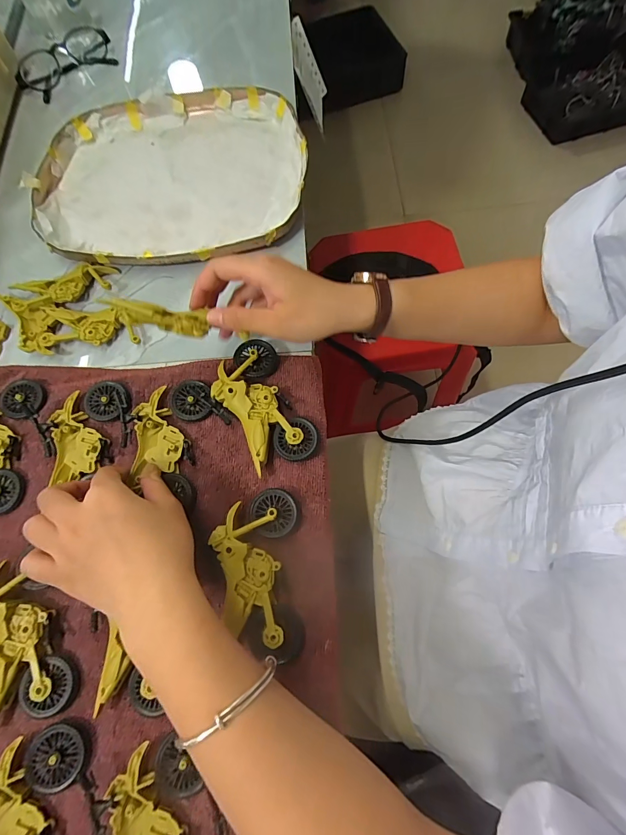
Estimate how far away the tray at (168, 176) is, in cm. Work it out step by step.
Endpoints: (31, 198), (308, 162)
True size ≈ 31.1 cm
Size in pixels = √((308 − 31)² + (198 − 162)²) = 279 px
Focal length ≈ 370 px
Depth = focal length × true size ÷ size in pixels = 370 × 31.1 ÷ 279 = 41.2 cm
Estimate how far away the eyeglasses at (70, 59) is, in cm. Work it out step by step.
Endpoints: (19, 88), (110, 38)
True size ≈ 13.5 cm
Size in pixels = √((110 − 19)² + (88 − 38)²) = 104 px
Depth = focal length × true size ÷ size in pixels = 370 × 13.5 ÷ 104 = 48.0 cm
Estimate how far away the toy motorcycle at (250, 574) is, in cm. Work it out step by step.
Endpoints: (240, 501), (276, 661)
True size ≈ 12.1 cm
Size in pixels = √((276 − 240)² + (661 − 501)²) = 164 px
Depth = focal length × true size ÷ size in pixels = 370 × 12.1 ÷ 164 = 27.3 cm
